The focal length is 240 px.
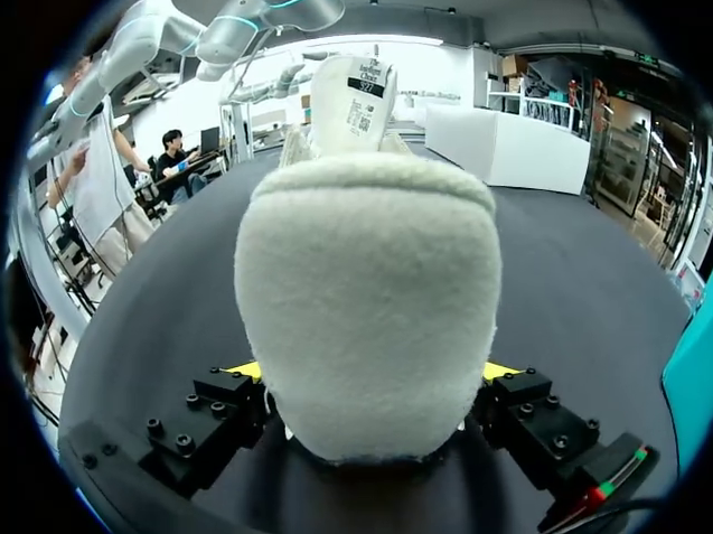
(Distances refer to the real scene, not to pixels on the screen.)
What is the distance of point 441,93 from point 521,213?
3953 millimetres

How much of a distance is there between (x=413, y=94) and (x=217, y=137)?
2.946m

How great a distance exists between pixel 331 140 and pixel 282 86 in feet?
5.259

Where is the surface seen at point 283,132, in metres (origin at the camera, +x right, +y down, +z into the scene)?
(-1.301, -2.334, 3.485)

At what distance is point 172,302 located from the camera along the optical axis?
187 millimetres

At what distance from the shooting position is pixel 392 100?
12.0 cm

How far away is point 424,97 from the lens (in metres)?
3.002

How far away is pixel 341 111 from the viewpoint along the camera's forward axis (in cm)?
14.4

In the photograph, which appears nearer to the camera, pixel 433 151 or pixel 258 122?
pixel 433 151

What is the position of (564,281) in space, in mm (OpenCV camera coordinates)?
(200, 12, 161)

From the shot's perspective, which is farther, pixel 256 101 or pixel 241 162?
pixel 256 101

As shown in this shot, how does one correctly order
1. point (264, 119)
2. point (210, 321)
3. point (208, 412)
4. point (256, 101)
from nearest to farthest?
point (208, 412), point (210, 321), point (256, 101), point (264, 119)

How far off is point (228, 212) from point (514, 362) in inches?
16.67

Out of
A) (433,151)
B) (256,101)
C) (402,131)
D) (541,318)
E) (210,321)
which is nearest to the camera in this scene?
(541,318)

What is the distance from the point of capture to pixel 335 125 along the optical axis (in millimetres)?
149

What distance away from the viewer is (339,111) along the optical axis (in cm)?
14.4

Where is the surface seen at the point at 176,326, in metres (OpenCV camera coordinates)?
(-0.165, 0.051, 0.162)

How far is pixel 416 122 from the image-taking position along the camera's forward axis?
4.669ft

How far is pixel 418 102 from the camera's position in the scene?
10.266ft

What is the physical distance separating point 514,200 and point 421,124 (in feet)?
4.372

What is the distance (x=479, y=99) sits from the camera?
10.509 ft

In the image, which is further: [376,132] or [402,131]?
[402,131]

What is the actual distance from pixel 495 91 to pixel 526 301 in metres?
5.110
